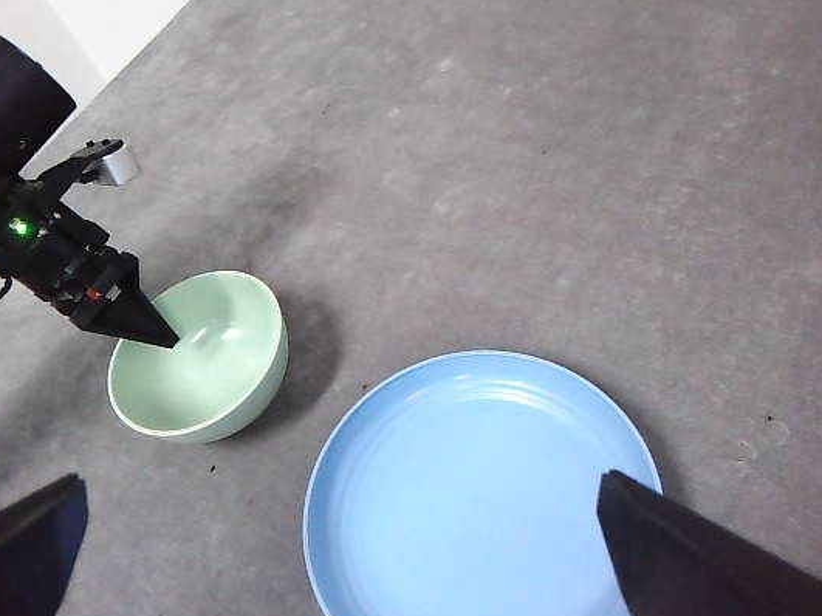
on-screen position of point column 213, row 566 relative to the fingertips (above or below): below
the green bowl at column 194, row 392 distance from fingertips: 40.9 centimeters
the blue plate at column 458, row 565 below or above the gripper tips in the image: below
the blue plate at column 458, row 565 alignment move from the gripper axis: right by 6.5 centimeters, down by 19.2 centimeters
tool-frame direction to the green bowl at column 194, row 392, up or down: down
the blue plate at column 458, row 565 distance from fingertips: 29.3 centimeters
